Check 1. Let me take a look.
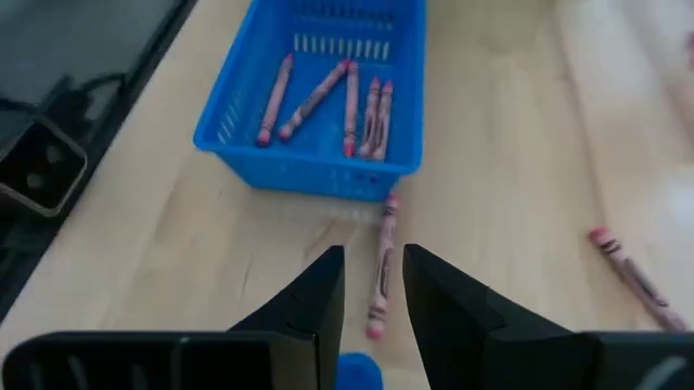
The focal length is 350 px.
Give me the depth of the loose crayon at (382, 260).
0.204 m
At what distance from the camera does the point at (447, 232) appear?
0.214 m
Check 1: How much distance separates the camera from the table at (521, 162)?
0.241 m
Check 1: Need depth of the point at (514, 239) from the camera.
0.213 m
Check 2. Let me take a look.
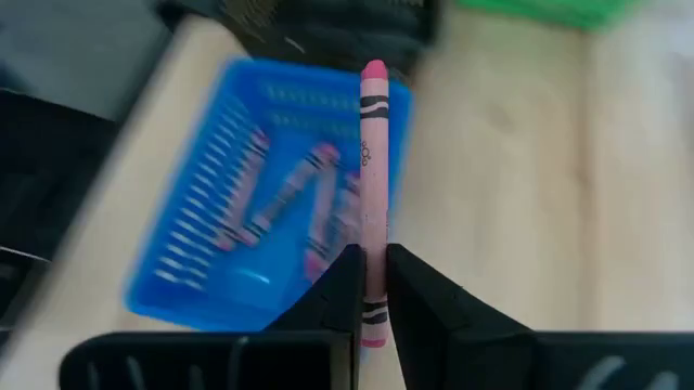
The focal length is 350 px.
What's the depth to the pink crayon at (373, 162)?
0.098 m
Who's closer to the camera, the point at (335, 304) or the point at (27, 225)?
the point at (335, 304)
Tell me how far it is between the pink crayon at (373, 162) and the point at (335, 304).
0.045 m
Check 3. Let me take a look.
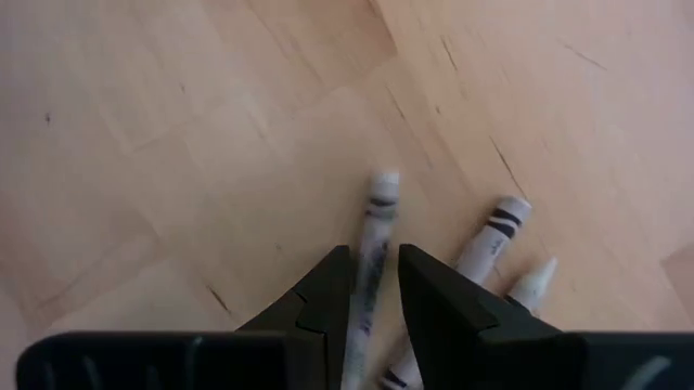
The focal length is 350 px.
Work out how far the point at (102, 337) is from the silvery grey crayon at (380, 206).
0.084 m
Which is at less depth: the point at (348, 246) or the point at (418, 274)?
the point at (418, 274)
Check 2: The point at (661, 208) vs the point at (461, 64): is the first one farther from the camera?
nope
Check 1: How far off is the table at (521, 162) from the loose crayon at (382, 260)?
0.122 m
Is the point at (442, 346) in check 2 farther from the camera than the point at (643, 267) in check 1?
nope
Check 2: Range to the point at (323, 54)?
0.244 m
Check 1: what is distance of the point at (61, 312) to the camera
0.185 m
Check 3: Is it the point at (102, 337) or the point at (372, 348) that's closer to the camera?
the point at (102, 337)
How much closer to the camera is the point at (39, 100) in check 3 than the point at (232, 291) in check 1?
0.090 m
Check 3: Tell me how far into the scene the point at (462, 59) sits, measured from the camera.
0.112 m
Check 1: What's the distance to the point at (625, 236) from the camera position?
0.216 m
